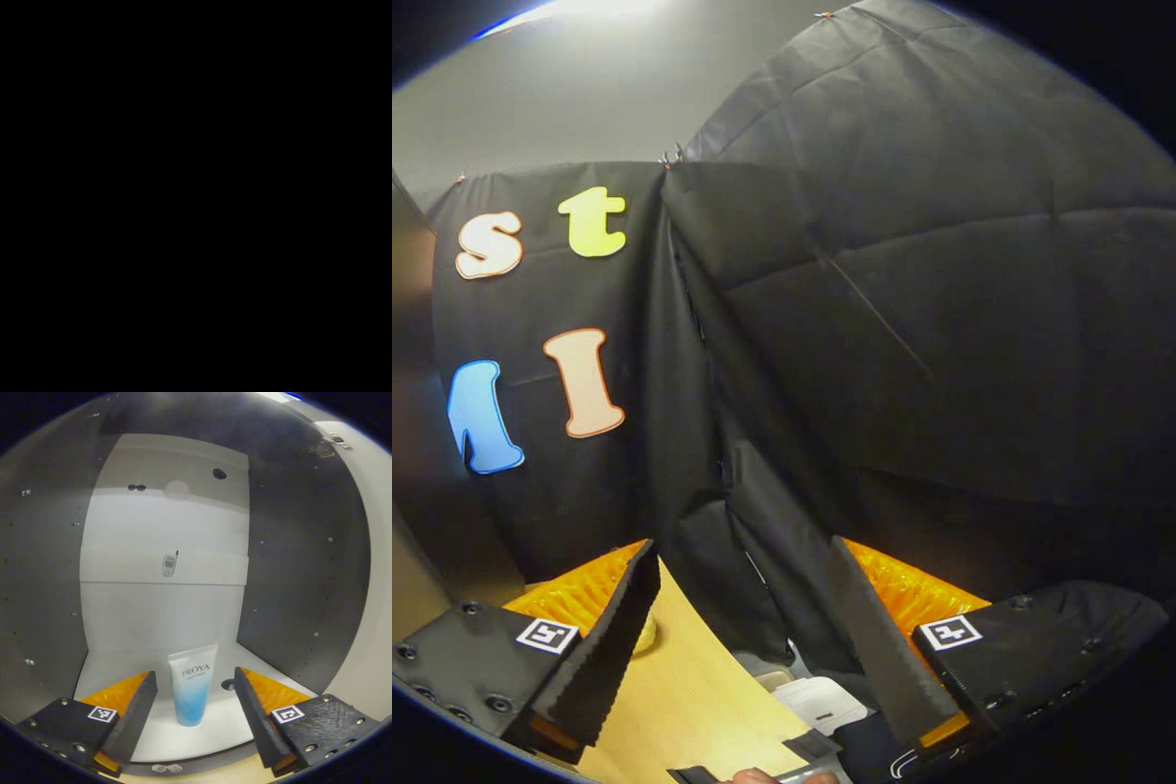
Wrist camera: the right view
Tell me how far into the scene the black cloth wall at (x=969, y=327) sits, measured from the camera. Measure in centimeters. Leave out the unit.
36
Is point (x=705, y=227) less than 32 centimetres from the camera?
nope
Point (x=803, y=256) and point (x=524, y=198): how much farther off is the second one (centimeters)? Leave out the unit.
10
